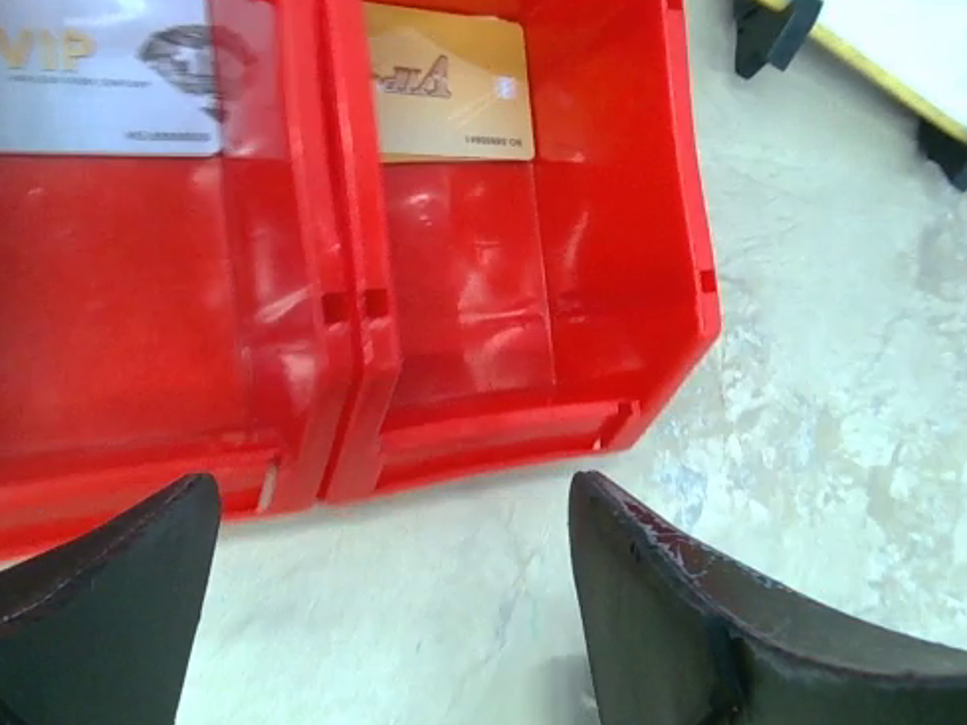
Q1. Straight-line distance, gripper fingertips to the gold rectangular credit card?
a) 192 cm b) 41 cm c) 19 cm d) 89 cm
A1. c)

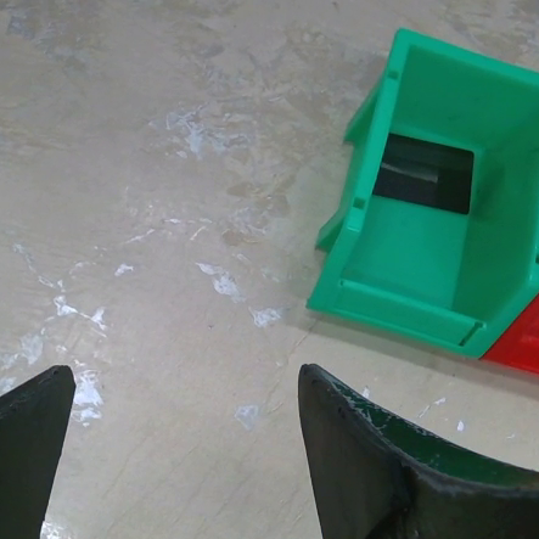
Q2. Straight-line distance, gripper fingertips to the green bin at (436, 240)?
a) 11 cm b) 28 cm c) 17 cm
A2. b)

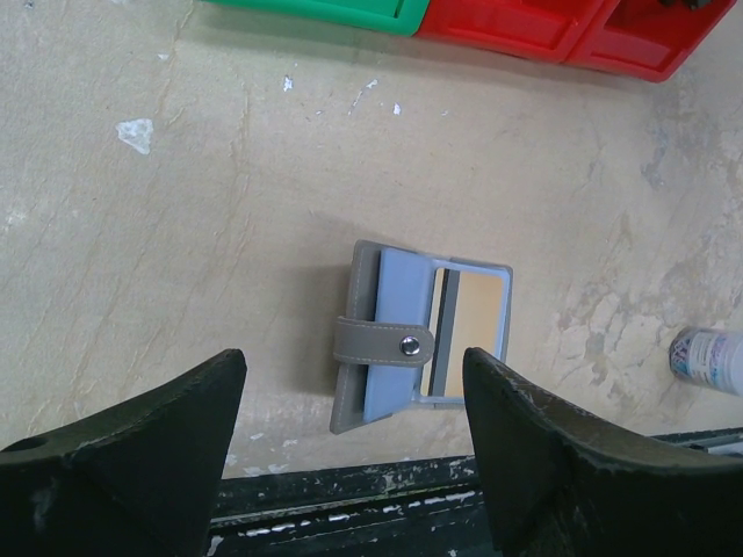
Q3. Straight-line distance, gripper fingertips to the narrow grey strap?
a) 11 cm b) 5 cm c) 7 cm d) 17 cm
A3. c)

